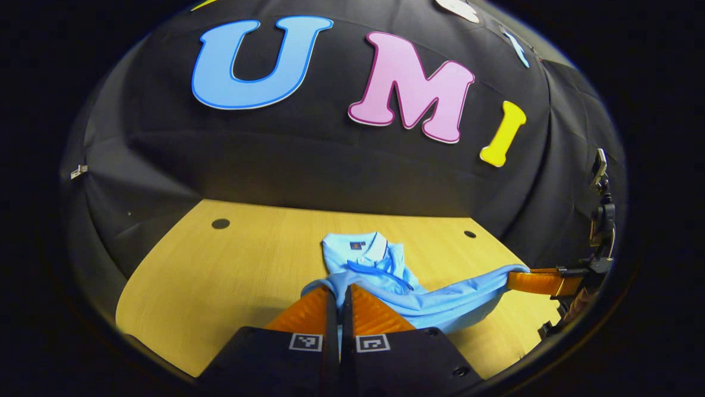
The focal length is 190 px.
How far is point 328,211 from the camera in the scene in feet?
1.887

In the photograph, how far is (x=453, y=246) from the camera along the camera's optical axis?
483 millimetres

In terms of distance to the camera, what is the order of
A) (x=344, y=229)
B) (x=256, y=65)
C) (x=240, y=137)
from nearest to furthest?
(x=256, y=65) < (x=240, y=137) < (x=344, y=229)

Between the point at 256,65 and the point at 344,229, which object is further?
the point at 344,229

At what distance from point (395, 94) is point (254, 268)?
1.756ft

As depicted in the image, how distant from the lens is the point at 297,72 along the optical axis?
0.312 m

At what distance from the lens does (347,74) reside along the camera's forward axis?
1.132 ft

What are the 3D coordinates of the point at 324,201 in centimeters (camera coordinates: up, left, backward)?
(-1.1, 8.1, -55.0)

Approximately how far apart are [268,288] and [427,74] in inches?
25.51

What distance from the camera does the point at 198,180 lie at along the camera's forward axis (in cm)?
40.9

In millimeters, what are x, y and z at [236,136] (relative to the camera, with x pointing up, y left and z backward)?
(169, 273, -367)

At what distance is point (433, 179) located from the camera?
1.806 feet

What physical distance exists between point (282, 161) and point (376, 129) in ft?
0.824

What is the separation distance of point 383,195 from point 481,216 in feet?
1.743

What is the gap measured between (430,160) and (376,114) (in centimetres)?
22.0

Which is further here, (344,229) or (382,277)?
(344,229)

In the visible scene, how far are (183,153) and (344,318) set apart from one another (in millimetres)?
548

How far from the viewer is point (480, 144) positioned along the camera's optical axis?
50.7 cm

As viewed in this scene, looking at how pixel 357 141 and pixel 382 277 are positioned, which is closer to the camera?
pixel 382 277

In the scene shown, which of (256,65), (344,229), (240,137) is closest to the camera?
(256,65)

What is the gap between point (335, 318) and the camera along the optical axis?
0.086 m

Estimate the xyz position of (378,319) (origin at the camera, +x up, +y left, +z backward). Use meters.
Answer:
(-0.075, -0.016, -0.085)

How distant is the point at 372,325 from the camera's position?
0.078 m
